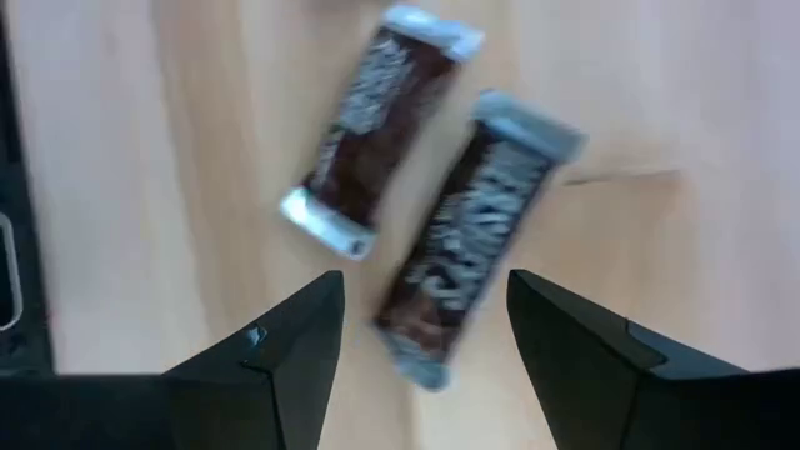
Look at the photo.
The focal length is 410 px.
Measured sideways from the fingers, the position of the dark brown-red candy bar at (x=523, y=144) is 2.4 cm to the right.
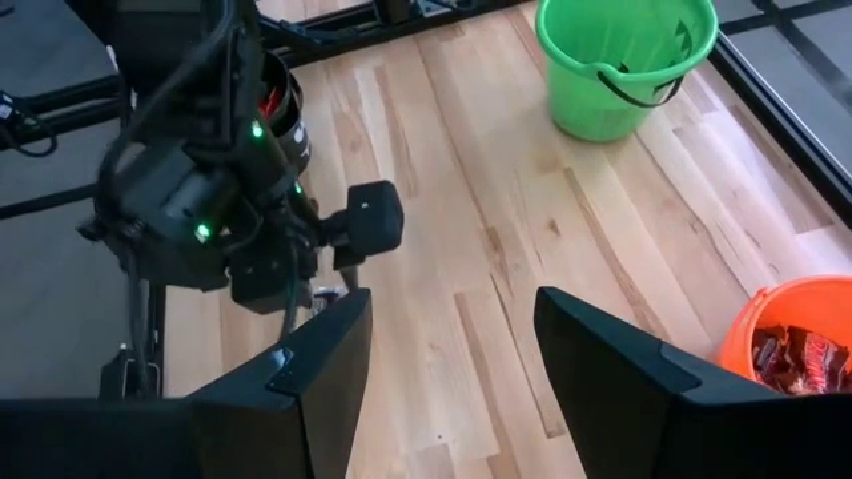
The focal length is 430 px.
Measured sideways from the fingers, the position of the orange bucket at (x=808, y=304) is 28.4 cm to the right.
